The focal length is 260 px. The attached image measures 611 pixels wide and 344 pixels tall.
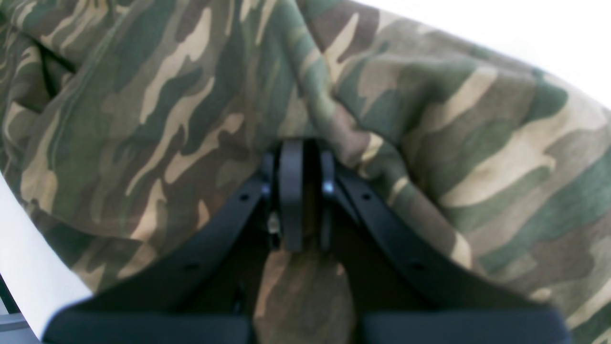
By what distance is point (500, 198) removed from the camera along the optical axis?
88mm

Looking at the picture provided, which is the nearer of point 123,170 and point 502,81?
point 502,81

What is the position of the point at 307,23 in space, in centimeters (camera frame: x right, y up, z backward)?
(0.1, 6.3, -11.0)

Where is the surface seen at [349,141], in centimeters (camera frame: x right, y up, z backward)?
(1.6, 1.1, -9.7)

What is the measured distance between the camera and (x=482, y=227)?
89mm

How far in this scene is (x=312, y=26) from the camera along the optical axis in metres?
0.110

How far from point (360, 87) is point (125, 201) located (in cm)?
11.8

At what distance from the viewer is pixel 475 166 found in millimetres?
89

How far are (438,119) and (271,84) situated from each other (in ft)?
0.220

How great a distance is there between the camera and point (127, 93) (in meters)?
0.119

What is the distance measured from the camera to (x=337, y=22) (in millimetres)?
108

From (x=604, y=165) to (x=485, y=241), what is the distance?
0.042 metres

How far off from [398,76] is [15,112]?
19.8 cm

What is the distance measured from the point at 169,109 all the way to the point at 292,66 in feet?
0.197

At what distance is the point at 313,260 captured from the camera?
104mm

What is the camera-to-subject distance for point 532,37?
0.304ft

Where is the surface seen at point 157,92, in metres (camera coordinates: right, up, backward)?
(-0.068, 0.036, -0.119)

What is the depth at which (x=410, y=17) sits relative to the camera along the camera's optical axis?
0.343 ft

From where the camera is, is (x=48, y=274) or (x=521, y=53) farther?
(x=48, y=274)

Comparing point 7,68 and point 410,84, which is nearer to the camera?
point 410,84
